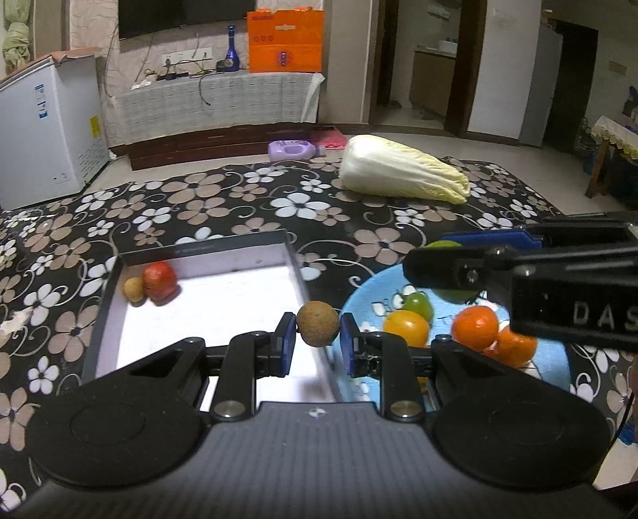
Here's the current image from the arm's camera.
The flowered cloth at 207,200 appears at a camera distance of 40.4 cm.
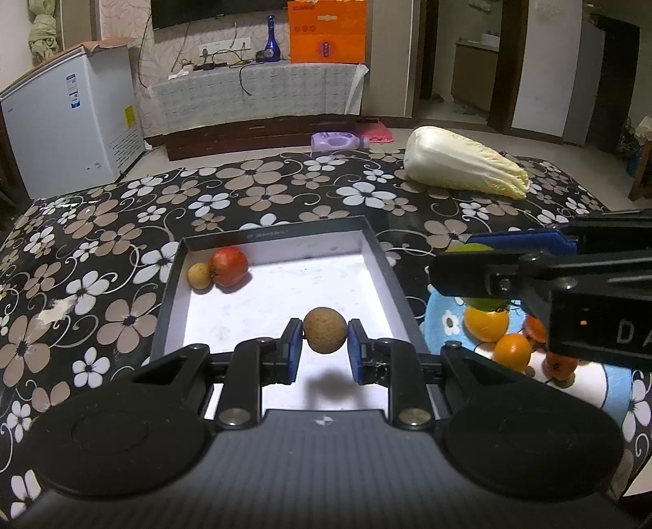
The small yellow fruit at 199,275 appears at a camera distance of 25.1 cm.
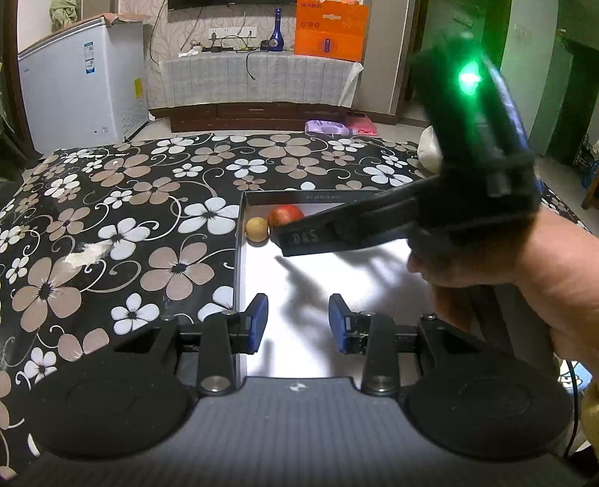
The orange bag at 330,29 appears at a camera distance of 127.7 cm.
